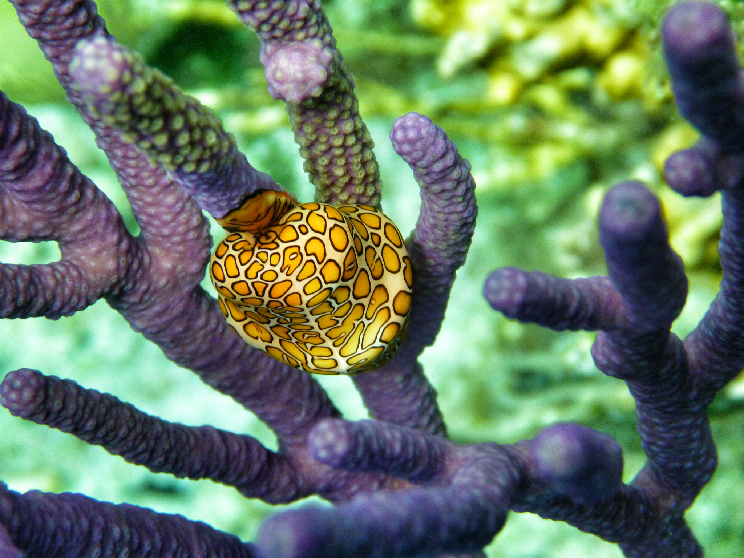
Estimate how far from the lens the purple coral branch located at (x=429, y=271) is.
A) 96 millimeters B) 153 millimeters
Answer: A
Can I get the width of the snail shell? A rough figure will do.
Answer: 19 millimeters
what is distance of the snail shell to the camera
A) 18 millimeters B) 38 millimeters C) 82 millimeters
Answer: C
